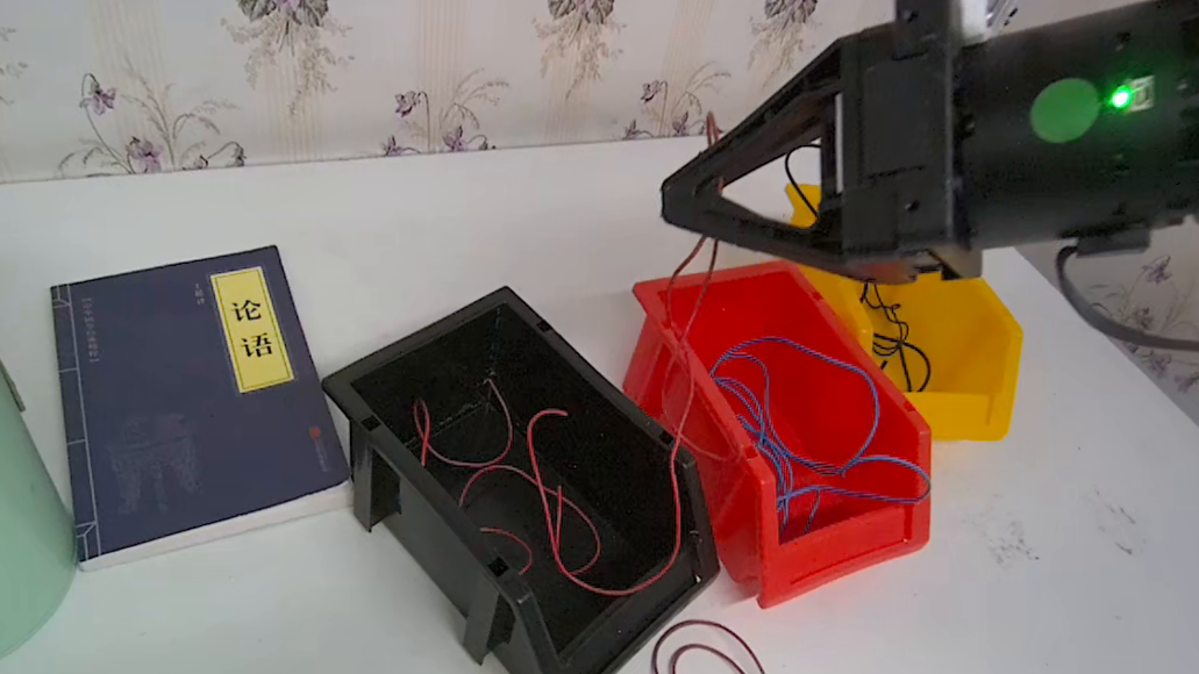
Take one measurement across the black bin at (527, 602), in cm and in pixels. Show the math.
Actual size ≈ 18.4 cm
Edge pixels: (379, 351), (655, 631)
Apparent size = √((655 − 379)² + (631 − 351)²) = 393 px
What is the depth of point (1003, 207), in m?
0.218
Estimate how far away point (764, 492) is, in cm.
38.7
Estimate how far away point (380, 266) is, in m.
0.538
